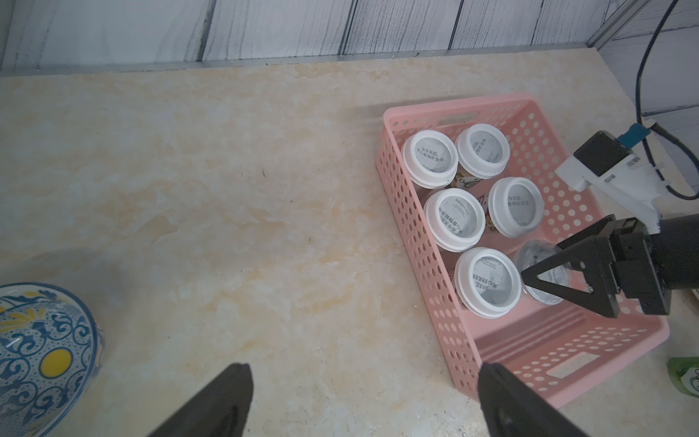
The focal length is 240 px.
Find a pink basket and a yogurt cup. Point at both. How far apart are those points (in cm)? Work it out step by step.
Pink basket: at (564, 348), depth ≈ 30.4 cm
Yogurt cup: at (513, 202), depth ≈ 29.7 cm
Offset across the image ≈ 18.2 cm
Depth offset = 30.4 − 29.7 = 0.7 cm
Total distance = √(offset across the image² + depth offset²) = √(18.2² + 0.7²) = 18.2 cm
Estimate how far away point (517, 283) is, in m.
0.262
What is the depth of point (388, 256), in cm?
32.4
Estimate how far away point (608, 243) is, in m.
0.201
